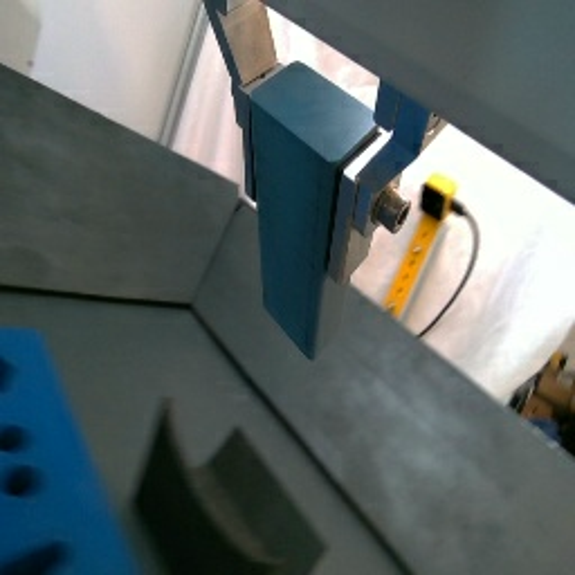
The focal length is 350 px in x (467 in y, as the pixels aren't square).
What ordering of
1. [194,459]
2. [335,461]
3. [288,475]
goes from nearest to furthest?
1. [194,459]
2. [288,475]
3. [335,461]

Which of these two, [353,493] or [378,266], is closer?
[353,493]

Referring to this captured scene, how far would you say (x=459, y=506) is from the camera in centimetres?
38.6

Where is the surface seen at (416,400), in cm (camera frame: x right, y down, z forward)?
(17.7, 10.8, 45.5)

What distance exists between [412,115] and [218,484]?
303mm

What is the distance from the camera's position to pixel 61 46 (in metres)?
0.80

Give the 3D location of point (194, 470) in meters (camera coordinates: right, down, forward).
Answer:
(-0.080, 0.125, 0.323)

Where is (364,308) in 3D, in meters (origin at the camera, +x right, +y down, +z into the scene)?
(0.130, 0.022, 0.543)

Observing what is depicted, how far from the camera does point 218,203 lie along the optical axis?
0.68m

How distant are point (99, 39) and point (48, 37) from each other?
109 millimetres

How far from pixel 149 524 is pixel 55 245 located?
0.30 metres

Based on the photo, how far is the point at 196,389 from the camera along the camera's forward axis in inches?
17.11

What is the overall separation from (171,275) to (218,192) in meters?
0.18

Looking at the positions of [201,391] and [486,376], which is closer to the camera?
[201,391]

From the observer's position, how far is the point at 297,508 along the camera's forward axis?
0.30 metres

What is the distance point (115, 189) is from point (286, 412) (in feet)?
1.12

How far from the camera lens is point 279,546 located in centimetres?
29.3

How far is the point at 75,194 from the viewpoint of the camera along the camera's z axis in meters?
0.46

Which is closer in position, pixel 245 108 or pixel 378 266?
pixel 245 108

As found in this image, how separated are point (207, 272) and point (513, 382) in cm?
48.1

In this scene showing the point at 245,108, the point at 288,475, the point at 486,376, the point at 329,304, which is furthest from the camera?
the point at 486,376

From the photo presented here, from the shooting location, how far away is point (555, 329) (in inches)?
17.25

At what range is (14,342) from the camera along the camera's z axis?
26.5cm
